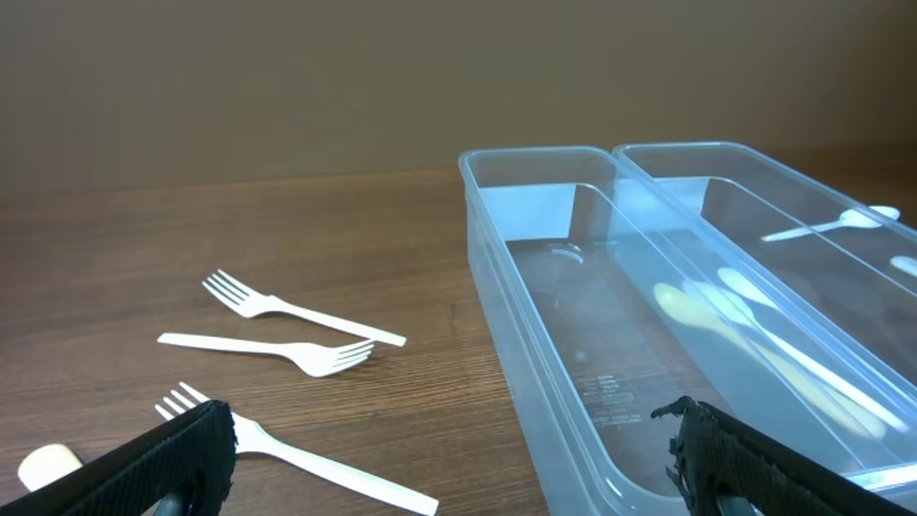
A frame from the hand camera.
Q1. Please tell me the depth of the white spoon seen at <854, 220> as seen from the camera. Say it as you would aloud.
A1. Three hundred twenty-two millimetres.

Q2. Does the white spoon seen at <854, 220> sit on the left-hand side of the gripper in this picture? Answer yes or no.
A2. No.

